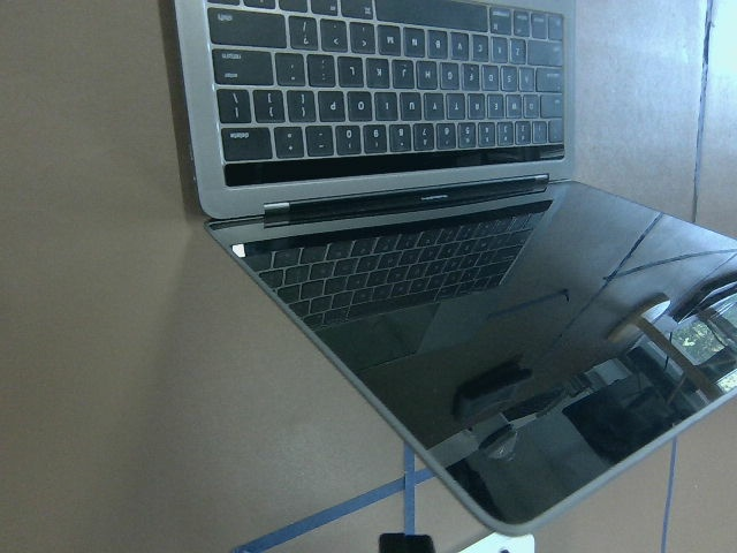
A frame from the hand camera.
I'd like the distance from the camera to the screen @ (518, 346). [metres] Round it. 0.20 m
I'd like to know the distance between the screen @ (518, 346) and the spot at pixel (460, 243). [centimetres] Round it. 10 cm
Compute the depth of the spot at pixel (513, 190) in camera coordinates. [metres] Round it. 0.39 m
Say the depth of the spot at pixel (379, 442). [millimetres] 364 mm
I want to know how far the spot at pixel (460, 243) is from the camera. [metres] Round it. 0.29 m
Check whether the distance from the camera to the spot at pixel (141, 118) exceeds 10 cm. yes
